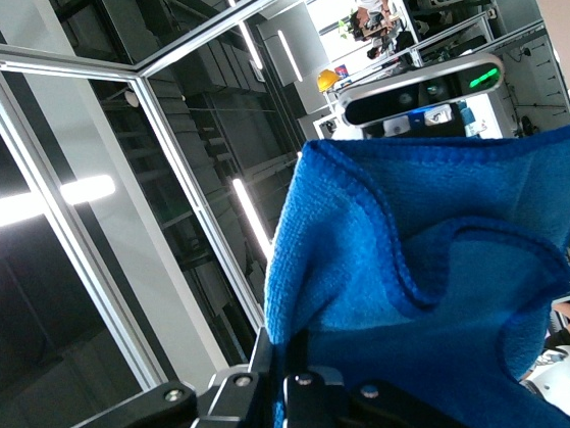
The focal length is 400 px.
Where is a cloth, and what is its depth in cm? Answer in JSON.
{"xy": [439, 263], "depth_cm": 12.7}
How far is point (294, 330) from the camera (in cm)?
13.7
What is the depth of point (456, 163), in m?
0.125
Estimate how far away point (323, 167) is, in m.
0.117
